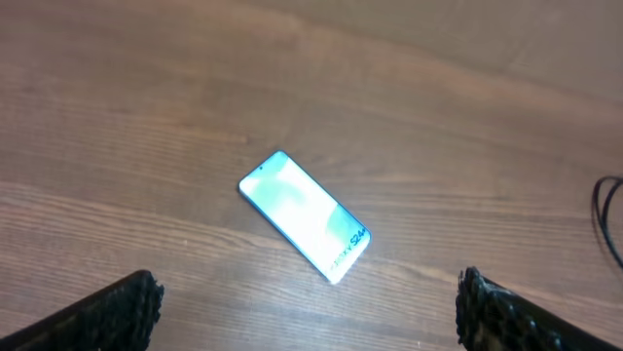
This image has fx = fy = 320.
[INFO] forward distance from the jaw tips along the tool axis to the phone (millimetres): 231
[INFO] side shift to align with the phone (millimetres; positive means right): +11
